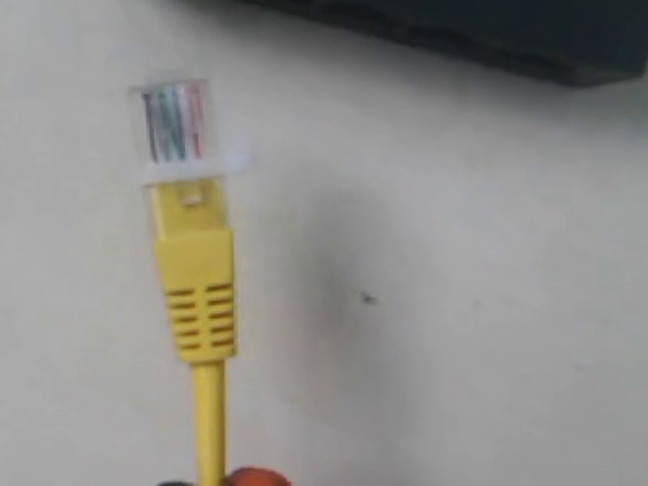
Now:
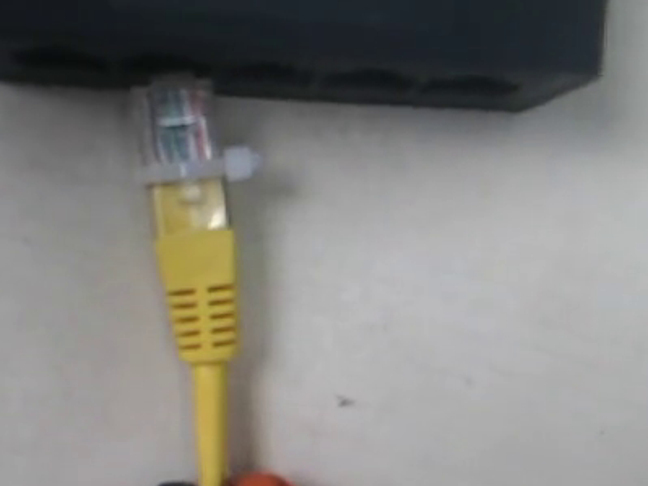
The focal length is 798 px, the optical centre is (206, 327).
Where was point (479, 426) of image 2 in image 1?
[476, 342]
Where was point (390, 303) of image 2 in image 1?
[426, 223]
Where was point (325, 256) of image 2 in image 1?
[380, 171]
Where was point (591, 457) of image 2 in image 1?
[564, 386]
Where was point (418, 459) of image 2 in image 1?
[417, 358]
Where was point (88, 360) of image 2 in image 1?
hidden
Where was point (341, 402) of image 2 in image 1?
[365, 298]
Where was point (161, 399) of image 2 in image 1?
hidden
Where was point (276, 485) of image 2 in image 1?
on the gripper
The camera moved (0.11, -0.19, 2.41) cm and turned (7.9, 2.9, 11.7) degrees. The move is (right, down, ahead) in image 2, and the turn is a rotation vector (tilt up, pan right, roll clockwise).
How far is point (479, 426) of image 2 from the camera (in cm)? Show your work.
In image 1: (476, 342)
Lens distortion: small
With the camera's turn undone = (476, 342) rotated by (-7.9, -2.9, -11.7) degrees = (442, 400)
Shift in x = 442 - 479 = -37 px
Pixels from centre = 442 - 206 = 236 px
Depth = (focal length · move right - pixels from centre · move ahead) / shift = (798 · 0.11 - 236 · 2.41) / (-37) = (87.78 - 568.76) / (-37) = -480.98 / (-37) = 13.0 cm
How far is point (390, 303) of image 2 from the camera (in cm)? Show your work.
In image 1: (426, 223)
Lens distortion: small
With the camera's turn undone = (426, 223) rotated by (-7.9, -2.9, -11.7) degrees = (367, 296)
Shift in x = 367 - 390 = -23 px
Pixels from centre = 367 - 206 = 161 px
Depth = (focal length · move right - pixels from centre · move ahead) / shift = (798 · 0.11 - 161 · 2.41) / (-23) = (87.78 - 388.01) / (-23) = -300.23 / (-23) = 13.1 cm
